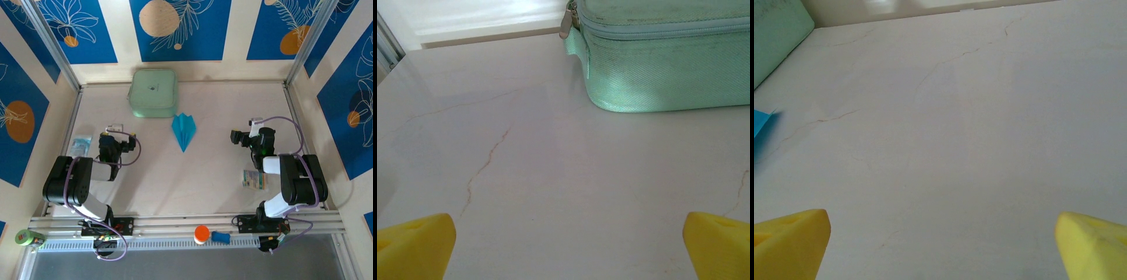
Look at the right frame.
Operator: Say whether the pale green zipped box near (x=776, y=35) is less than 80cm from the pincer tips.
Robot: Yes.
